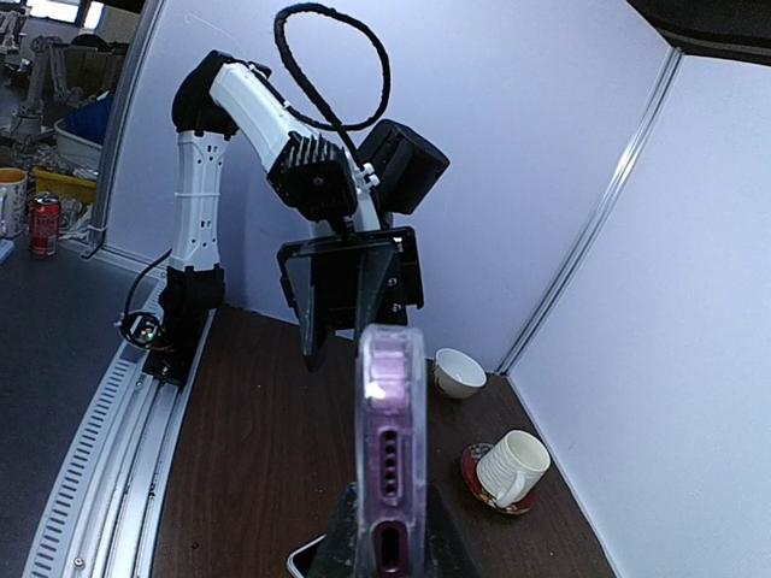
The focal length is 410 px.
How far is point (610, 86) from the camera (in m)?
0.731
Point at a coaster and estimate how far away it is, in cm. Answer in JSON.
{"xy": [475, 452], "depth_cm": 66.5}
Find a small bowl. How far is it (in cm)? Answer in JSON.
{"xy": [459, 376], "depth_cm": 83.3}
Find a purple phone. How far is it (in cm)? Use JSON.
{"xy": [392, 358], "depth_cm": 6.6}
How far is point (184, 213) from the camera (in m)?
0.502
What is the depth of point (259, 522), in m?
0.408
